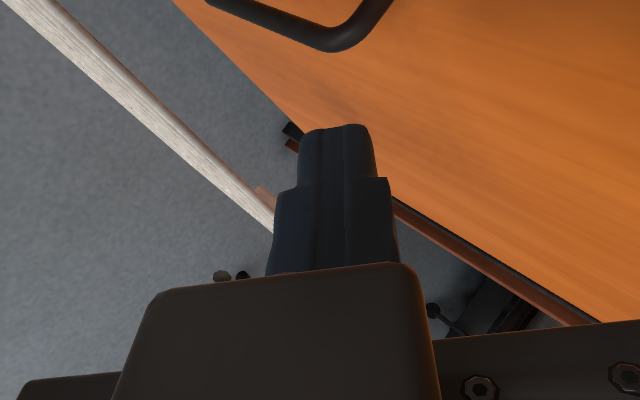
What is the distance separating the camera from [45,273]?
0.691 m

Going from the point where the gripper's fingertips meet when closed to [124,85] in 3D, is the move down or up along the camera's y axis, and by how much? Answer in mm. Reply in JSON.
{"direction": "up", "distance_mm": 24}

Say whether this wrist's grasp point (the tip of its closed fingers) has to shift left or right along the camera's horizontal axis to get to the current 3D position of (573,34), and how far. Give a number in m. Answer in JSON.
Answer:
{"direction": "right", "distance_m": 0.070}

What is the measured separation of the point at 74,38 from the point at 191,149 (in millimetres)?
61

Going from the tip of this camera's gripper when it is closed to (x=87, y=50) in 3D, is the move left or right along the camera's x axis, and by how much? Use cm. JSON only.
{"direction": "left", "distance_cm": 7.1}

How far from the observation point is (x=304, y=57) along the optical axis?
375 mm

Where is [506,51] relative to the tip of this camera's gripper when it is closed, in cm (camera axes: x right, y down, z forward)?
(6.2, -4.4, 3.1)

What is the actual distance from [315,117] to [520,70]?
14.73 inches

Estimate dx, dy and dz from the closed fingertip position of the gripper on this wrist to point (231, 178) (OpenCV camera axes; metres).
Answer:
(-0.035, 0.004, 0.009)

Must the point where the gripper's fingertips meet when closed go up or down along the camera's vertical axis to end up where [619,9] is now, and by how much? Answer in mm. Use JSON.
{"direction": "up", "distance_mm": 39}

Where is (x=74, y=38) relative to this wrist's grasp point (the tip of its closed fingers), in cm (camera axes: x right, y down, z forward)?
(-7.3, -3.3, -1.8)

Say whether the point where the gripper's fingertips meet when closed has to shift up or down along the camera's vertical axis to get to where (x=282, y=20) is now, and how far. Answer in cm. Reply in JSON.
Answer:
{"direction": "up", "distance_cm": 6.6}

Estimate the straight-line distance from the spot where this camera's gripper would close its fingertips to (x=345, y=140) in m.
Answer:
0.018

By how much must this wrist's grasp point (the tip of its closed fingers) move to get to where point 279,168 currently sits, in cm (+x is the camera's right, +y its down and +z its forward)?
(-7.7, -4.4, 73.3)

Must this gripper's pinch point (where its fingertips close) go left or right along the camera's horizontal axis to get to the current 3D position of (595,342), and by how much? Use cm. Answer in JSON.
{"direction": "right", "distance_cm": 2.9}

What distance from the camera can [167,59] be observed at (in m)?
0.666

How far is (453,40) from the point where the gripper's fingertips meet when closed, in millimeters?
87

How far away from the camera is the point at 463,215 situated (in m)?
0.500

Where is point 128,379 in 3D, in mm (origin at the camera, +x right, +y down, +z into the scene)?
(-19, 18, 50)

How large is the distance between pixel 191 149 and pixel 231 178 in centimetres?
3.4
